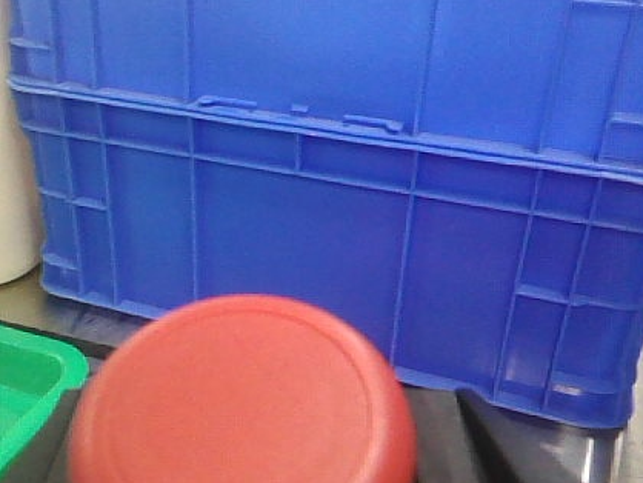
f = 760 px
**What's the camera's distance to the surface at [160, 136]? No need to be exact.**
Around 471 millimeters

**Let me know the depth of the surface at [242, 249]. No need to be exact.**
Around 492 millimeters

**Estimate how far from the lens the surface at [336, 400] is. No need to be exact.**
Around 89 millimeters

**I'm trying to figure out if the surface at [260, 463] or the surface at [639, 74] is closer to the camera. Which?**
The surface at [260, 463]

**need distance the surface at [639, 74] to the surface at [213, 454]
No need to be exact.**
Around 351 millimeters

